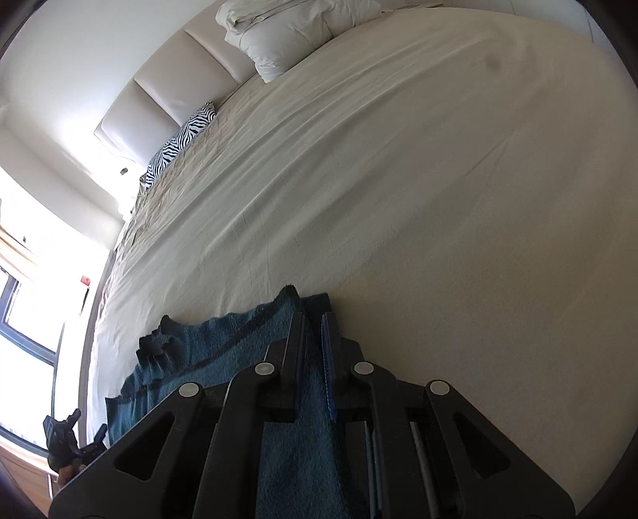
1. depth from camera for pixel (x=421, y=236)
16.2 cm
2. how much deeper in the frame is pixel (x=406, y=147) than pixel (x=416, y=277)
5.8 cm
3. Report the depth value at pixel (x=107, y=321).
53.9 cm
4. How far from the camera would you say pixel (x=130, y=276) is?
53.9 cm
